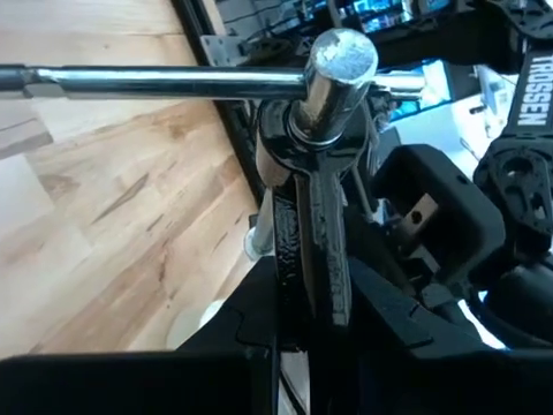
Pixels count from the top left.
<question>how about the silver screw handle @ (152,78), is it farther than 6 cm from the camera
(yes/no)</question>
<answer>Yes.</answer>
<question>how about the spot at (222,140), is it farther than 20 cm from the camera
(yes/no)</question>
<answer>Yes.</answer>
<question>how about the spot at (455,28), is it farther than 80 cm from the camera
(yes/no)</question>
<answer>No.</answer>
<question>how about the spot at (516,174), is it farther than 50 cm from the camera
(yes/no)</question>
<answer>No.</answer>
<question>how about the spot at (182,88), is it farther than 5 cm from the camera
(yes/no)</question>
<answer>Yes.</answer>
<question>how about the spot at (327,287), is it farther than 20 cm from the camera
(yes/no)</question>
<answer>No.</answer>
